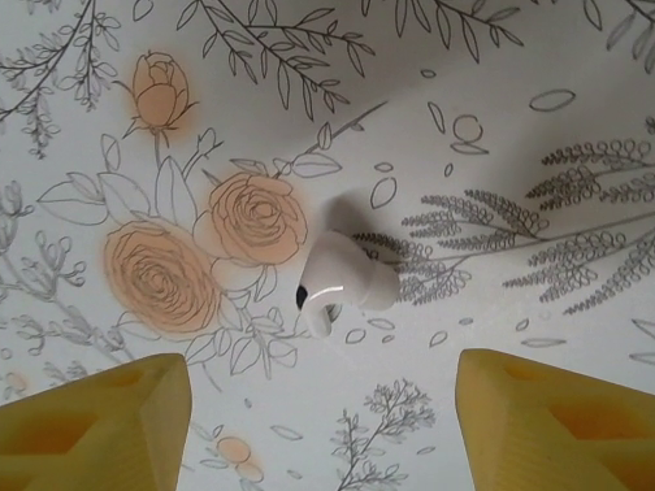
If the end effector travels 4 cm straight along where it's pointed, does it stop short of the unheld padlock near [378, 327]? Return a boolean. Unheld padlock not visible
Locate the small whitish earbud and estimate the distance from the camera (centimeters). [339, 279], 11.0 cm
